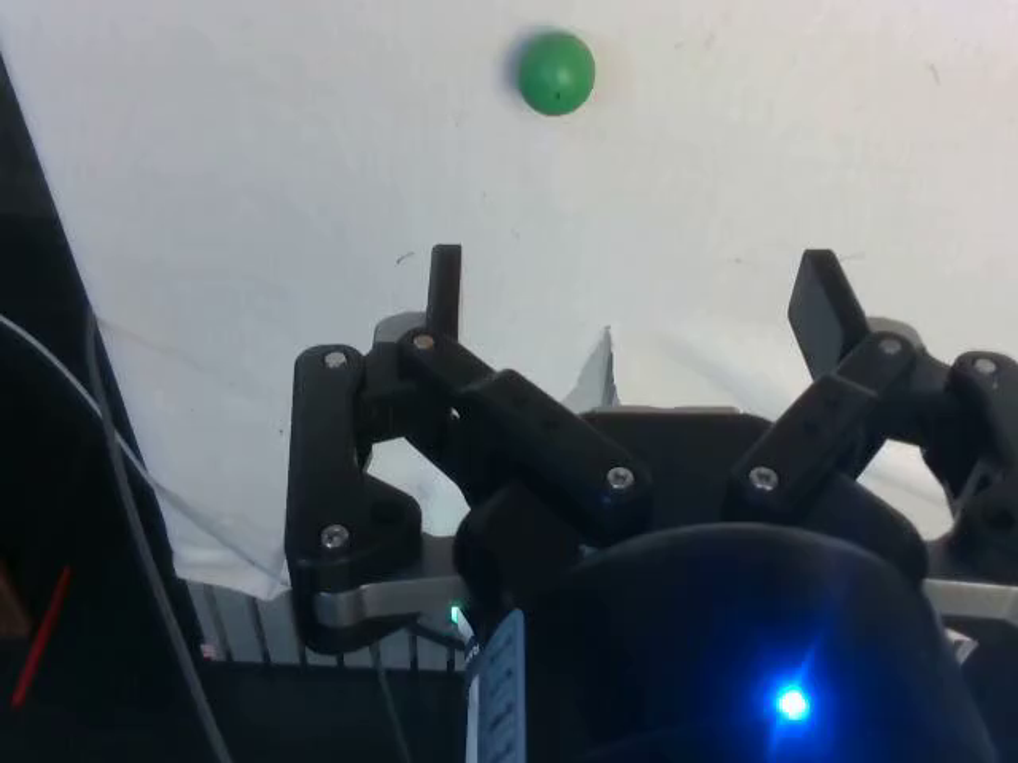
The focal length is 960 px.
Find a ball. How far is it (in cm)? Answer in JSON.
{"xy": [557, 72], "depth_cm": 51.6}
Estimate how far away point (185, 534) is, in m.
0.893
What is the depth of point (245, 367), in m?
0.739
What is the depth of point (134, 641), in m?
1.050
